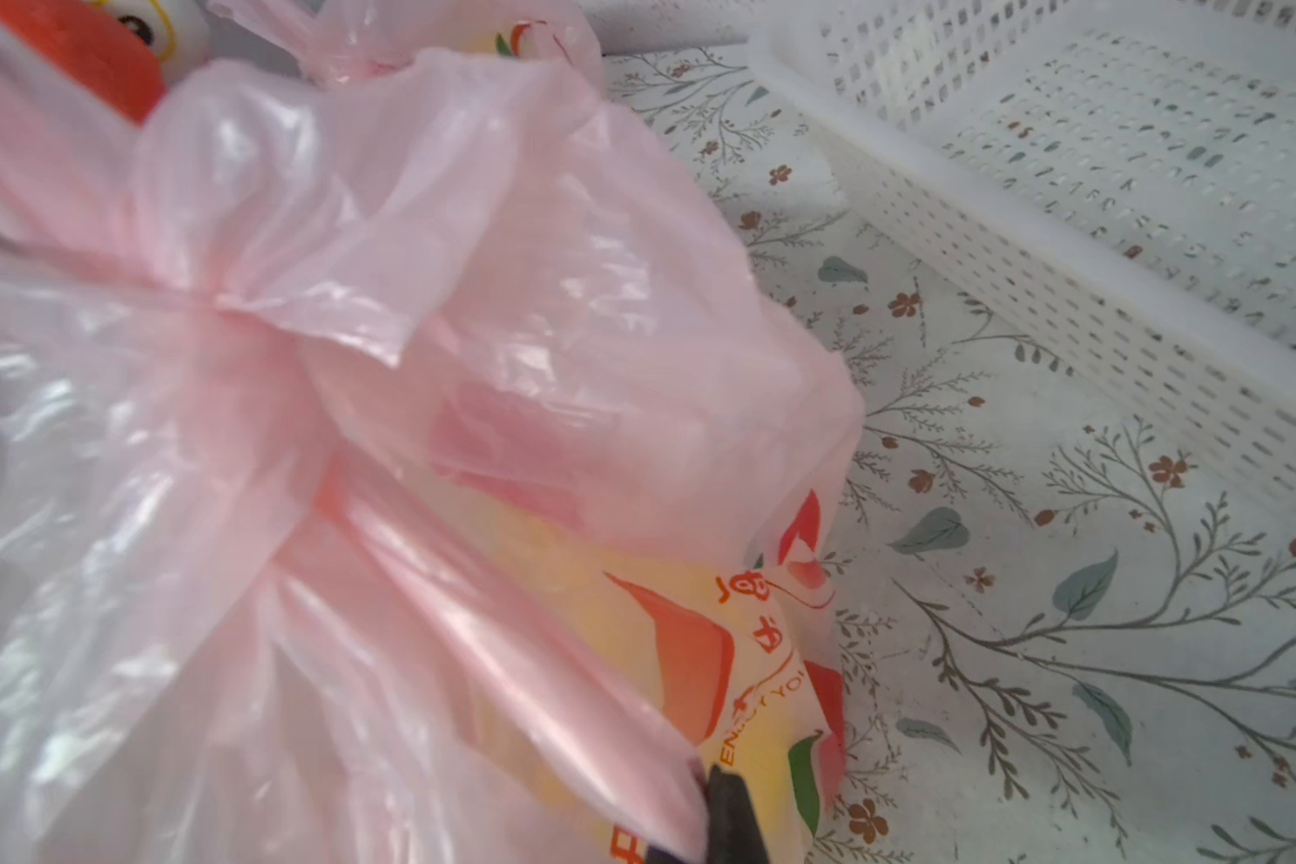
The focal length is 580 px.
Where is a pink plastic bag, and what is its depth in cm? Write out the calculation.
Position in the image: (390, 12)
Edge pixels: (237, 22), (589, 27)
Size in the image = √((589 - 237)² + (27 - 22)²) = 352 px
True size ≈ 23.3 cm
Distance = focal length · true size / size in the image = 580 · 23.3 / 352 = 38.4 cm
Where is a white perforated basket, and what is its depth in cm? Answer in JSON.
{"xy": [1220, 168], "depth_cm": 29.2}
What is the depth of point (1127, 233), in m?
0.293
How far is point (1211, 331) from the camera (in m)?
0.160
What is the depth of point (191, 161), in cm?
7.3
